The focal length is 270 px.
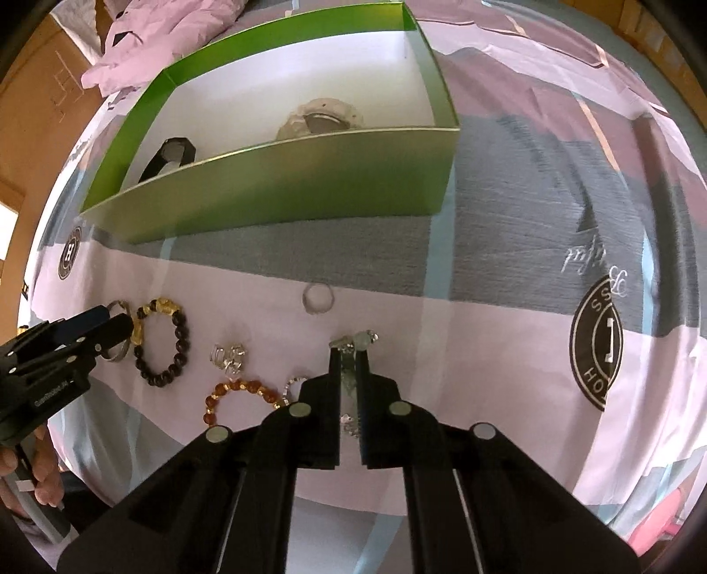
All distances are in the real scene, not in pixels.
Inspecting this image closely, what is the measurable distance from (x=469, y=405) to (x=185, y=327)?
0.192 m

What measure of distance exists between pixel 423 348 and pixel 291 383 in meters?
0.077

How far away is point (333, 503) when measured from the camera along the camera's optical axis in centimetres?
12.5

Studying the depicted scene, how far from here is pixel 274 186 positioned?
0.133 m

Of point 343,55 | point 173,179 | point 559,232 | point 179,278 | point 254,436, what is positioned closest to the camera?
point 254,436

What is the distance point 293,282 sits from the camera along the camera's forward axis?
16.4 centimetres

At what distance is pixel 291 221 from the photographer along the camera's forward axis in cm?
17.4

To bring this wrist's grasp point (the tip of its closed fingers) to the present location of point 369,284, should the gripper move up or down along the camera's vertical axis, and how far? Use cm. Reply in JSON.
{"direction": "up", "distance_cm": 3.8}

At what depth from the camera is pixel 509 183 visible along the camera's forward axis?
0.512 feet

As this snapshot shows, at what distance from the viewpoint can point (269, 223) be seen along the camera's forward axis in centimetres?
17.7

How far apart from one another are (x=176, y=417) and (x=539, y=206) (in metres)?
0.298

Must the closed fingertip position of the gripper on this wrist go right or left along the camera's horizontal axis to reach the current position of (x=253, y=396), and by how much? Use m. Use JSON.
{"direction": "left", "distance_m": 0.059}

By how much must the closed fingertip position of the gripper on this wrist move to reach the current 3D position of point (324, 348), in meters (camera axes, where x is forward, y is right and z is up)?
(0.022, -0.015, 0.002)

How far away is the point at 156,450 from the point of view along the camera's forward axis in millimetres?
148

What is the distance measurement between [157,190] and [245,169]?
63 millimetres

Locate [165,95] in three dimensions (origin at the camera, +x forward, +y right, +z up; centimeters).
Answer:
(20.3, -21.6, 22.6)

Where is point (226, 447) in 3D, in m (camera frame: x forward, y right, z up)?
(0.061, -0.034, -0.044)

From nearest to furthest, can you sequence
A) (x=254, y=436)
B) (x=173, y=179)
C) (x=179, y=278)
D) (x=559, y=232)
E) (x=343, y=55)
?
1. (x=254, y=436)
2. (x=173, y=179)
3. (x=559, y=232)
4. (x=179, y=278)
5. (x=343, y=55)

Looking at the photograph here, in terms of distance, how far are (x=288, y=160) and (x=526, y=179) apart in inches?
6.34

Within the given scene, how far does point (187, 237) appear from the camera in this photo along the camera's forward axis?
7.45 inches

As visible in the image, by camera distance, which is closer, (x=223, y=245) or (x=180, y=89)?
(x=223, y=245)

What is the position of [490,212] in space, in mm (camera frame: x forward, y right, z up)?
(154, 90, 49)

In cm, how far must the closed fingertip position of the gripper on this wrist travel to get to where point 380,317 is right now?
3.3

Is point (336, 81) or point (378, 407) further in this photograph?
point (336, 81)

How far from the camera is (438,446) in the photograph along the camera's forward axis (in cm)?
6.1

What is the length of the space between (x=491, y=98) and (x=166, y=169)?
1.048 ft

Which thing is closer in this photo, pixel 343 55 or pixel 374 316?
pixel 374 316
